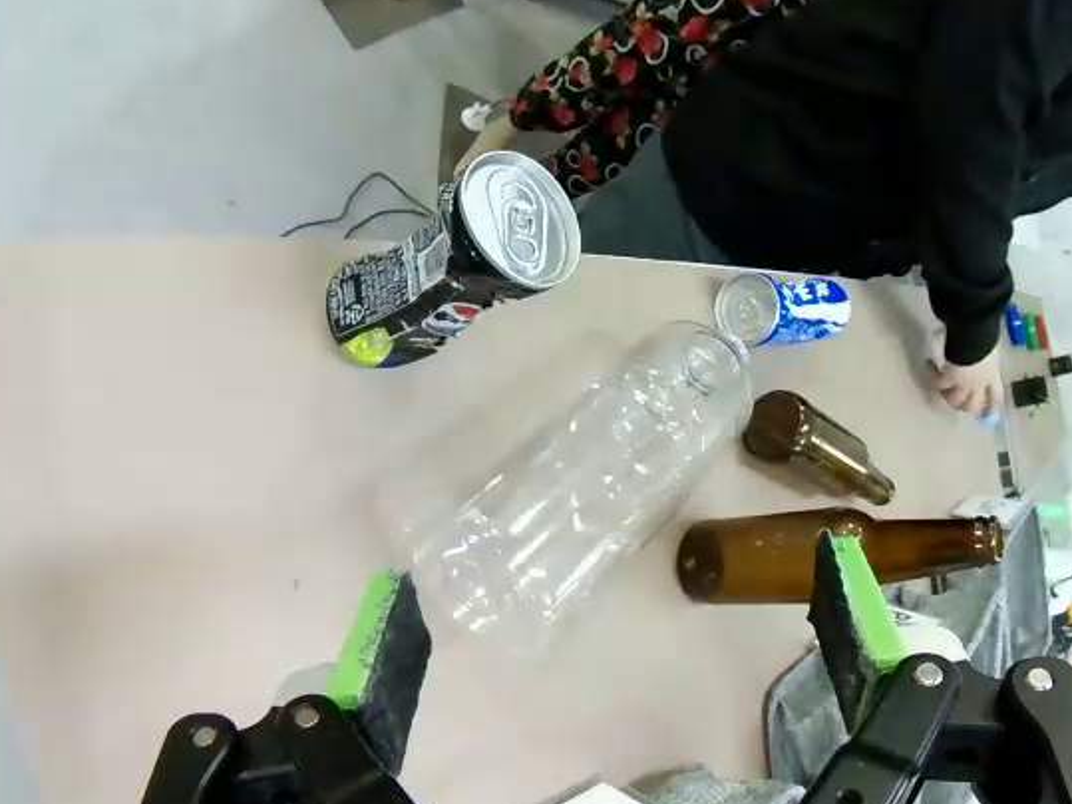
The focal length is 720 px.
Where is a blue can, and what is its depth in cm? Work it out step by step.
Pixel: (764, 311)
Endpoints: (780, 280), (785, 342)
Size in pixels = sqrt((785 - 780)^2 + (342 - 280)^2) = 62 px
Actual size ≈ 4.5 cm
Distance from the camera = focal length * actual size / size in pixels = 720 * 4.5 / 62 = 52.3 cm
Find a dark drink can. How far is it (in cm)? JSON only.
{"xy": [504, 241], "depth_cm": 23.8}
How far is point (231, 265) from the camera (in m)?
0.274
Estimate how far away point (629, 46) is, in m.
1.101
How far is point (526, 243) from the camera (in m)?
0.244
